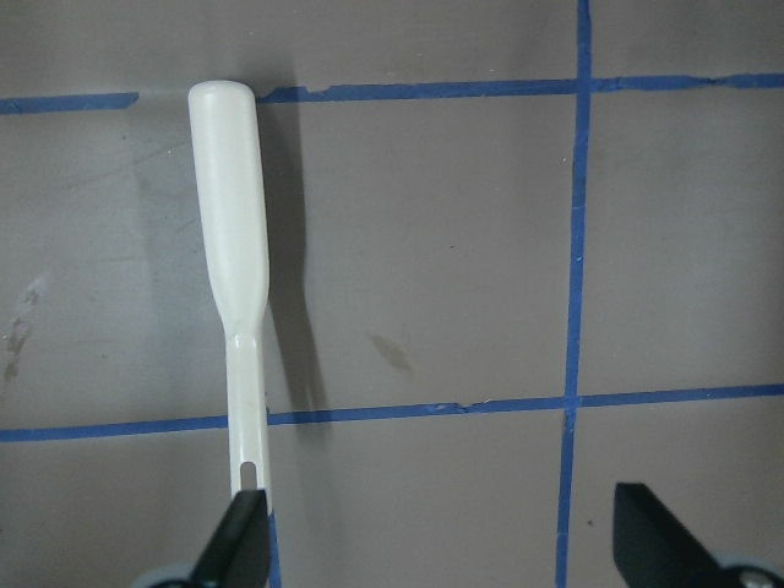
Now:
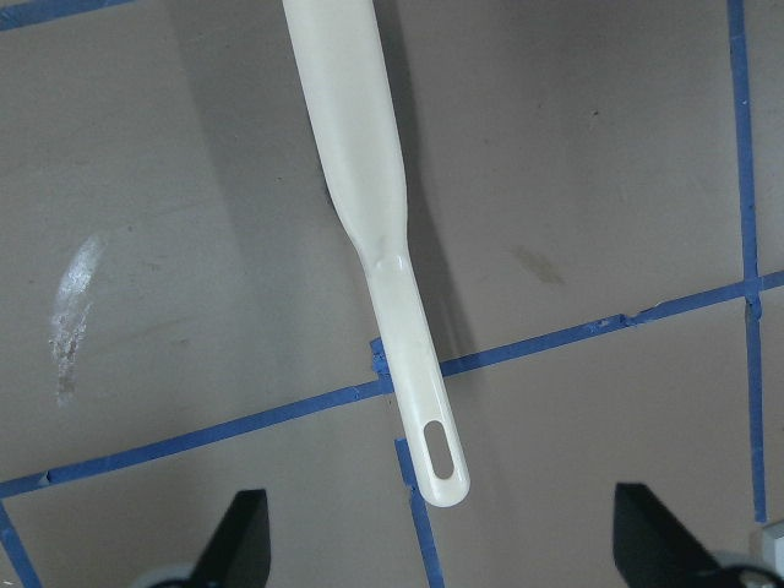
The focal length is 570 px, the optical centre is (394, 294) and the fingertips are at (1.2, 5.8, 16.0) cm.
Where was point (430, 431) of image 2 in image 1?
[244, 469]
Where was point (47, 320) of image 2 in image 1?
[5, 320]
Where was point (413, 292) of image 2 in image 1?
[255, 364]
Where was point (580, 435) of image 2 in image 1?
[408, 492]
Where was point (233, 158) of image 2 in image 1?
[160, 231]
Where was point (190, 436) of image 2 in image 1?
[98, 428]
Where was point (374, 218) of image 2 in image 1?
[236, 304]
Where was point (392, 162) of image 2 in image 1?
[257, 268]
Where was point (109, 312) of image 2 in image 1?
[52, 324]
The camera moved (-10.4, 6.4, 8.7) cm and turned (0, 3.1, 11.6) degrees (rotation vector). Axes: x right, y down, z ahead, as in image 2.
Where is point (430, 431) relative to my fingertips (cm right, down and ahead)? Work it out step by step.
Same point in image 1: (244, 469)
Lens distortion: small
Corrected for the turn = (244, 469) rotated by (0, -3.1, -11.6) degrees = (250, 502)
Shift in x = 250 - 430 = -180 px
Pixels from centre = 250 - 394 = -144 px
Depth = (focal length * move right - pixels from centre * move ahead) / shift = (570 * (-10.4) - (-144) * 8.7) / (-180) = (-5928 - (-1252.8)) / (-180) = -4675.2 / (-180) = 26.0 cm
Right of the camera = (x - centre x) * depth / focal length = (430 - 394) * 26.0 / 570 = 1.6 cm
Down from the camera = (y - centre y) * depth / focal length = (431 - 294) * 26.0 / 570 = 6.2 cm
Offset = (right, down, depth) - fingertips = (1.6, 6.2, 26.0) - (1.2, 5.8, 16.0) = (0.4, 0.4, 10.0) cm
Between the fingers? no
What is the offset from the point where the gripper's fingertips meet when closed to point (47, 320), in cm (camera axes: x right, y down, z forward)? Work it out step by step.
Same point in image 1: (5, 320)
Lens distortion: small
Corrected for the turn = (5, 320) rotated by (0, -3.1, -11.6) degrees = (-28, 405)
Shift in y = 405 - 320 = 85 px
Pixels from centre = 405 - 294 = 111 px
Depth = (focal length * move down - pixels from centre * move ahead) / shift = (570 * 6.4 - 111 * 8.7) / 85 = (3648 - 965.7) / 85 = 2682.3 / 85 = 31.6 cm
Right of the camera = (x - centre x) * depth / focal length = (47 - 394) * 31.6 / 570 = -19.2 cm
Down from the camera = (y - centre y) * depth / focal length = (320 - 294) * 31.6 / 570 = 1.4 cm
Offset = (right, down, depth) - fingertips = (-19.2, 1.4, 31.6) - (1.2, 5.8, 16.0) = (-20.4, -4.4, 15.6) cm
Between the fingers? no
